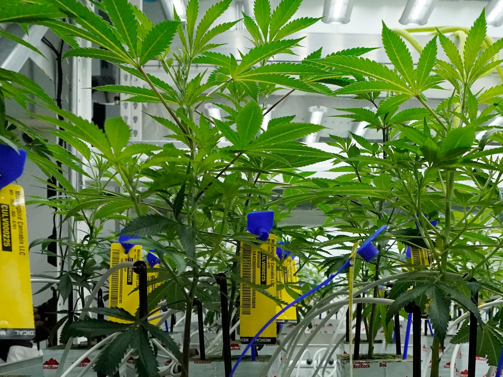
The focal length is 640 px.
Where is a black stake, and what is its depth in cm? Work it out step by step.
Location: (357, 331)
Edge pixels: (356, 359), (359, 304)
Span in the image = √((359 − 356)² + (359 − 304)²) = 55 px
Real span ≈ 5.9 cm
Distance from the camera = focal length × real span / span in the image = 640 × 5.9 / 55 = 68.7 cm
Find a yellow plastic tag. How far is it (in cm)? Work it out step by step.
Location: (253, 298)
Edge pixels: (256, 343), (271, 234)
Span in the image = √((271 − 256)² + (343 − 234)²) = 110 px
Real span ≈ 10.0 cm
Distance from the camera = focal length × real span / span in the image = 640 × 10.0 / 110 = 58.2 cm
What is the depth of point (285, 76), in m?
0.52
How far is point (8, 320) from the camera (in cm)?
39.2
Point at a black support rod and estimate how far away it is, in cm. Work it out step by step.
Location: (200, 328)
Edge pixels: (197, 299), (203, 359)
Span in the image = √((203 − 197)² + (359 − 299)²) = 60 px
Real span ≈ 6.1 cm
Distance from the camera = focal length × real span / span in the image = 640 × 6.1 / 60 = 65.1 cm
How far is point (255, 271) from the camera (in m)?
0.59
